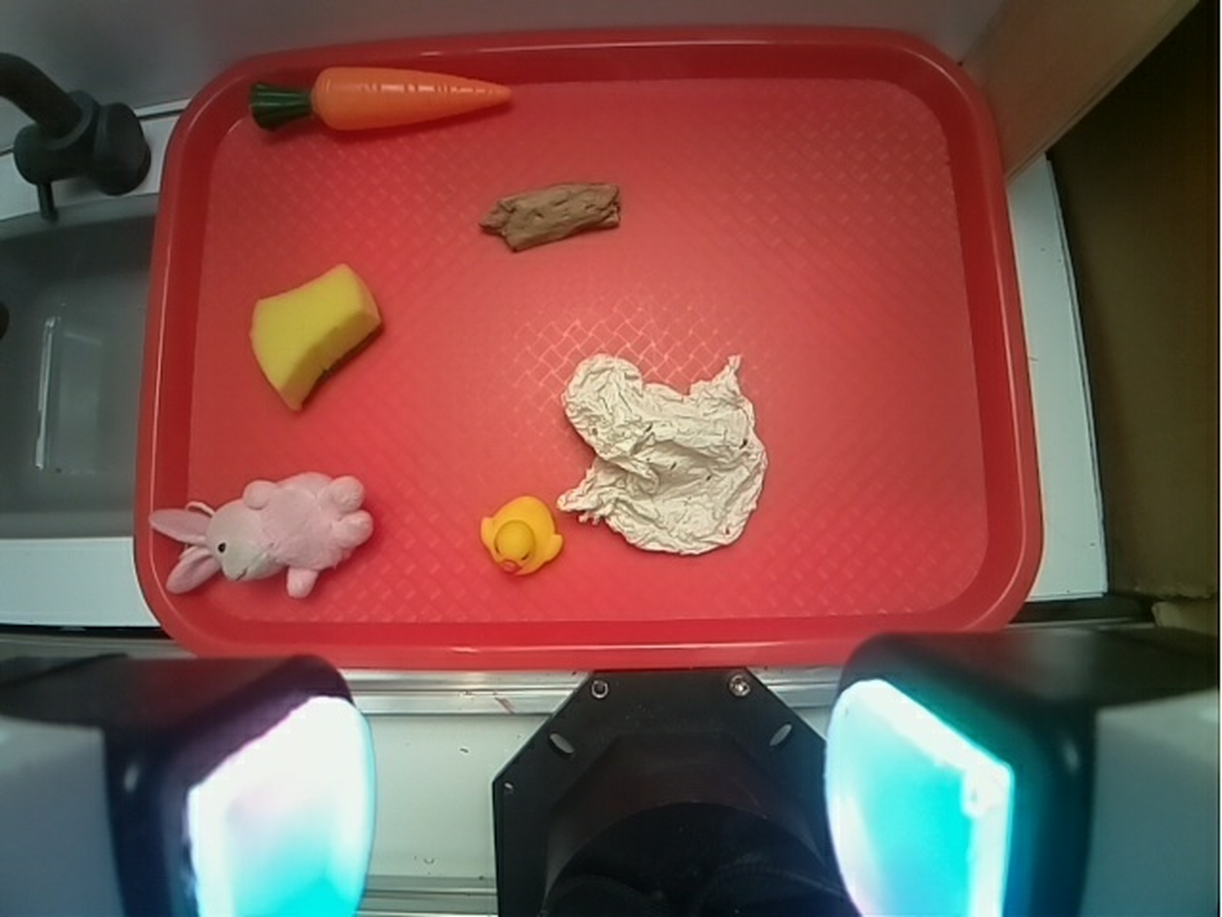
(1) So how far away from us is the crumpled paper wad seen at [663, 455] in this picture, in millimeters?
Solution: 265 millimeters
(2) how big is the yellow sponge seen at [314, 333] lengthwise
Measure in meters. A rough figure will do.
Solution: 0.06 meters
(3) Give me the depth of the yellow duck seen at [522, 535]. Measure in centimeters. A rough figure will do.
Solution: 27 centimeters
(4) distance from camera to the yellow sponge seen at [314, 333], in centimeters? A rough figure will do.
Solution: 27 centimeters
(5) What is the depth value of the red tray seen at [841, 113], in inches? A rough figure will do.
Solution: 12 inches
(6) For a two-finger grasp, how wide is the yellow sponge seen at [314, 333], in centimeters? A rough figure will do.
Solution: 4 centimeters
